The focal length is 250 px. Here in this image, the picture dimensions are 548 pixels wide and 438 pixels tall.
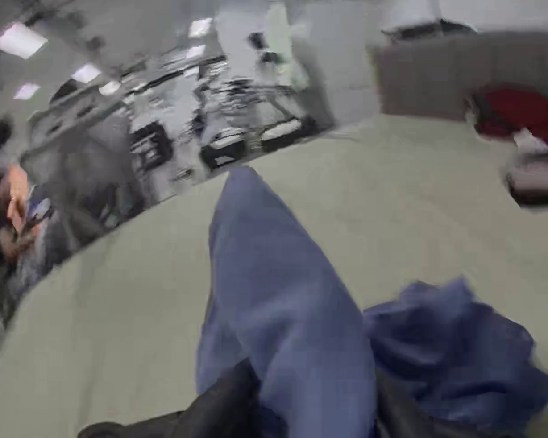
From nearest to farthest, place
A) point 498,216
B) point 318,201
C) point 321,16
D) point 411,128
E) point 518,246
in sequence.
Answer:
point 518,246, point 498,216, point 318,201, point 411,128, point 321,16

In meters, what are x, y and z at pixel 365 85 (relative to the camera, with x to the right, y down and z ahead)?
(1.118, -1.743, 2.844)

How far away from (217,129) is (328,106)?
1.64m

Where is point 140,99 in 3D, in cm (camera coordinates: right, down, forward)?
(-380.3, -335.8, 610.6)

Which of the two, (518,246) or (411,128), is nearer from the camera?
(518,246)

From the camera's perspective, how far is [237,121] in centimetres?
366.3

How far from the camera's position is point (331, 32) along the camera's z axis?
2.52 m

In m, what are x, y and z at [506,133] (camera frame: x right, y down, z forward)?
(0.630, -0.260, 0.477)

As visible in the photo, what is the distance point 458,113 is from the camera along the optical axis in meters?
0.72

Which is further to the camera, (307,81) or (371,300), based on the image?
(307,81)

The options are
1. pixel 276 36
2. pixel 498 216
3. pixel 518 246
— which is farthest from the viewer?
pixel 276 36

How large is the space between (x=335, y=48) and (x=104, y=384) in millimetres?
3430

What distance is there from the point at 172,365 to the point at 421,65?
3.832 ft

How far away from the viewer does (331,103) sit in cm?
289.5

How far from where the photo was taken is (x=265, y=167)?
2.847ft

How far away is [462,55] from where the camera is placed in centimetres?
59.1

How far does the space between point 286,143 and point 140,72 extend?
6.39 m

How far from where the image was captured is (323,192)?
0.53m

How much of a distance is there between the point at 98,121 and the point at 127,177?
30.4 centimetres

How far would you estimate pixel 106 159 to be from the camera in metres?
0.89

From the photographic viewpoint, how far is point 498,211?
0.940ft

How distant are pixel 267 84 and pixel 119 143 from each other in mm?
2109

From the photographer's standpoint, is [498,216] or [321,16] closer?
[498,216]
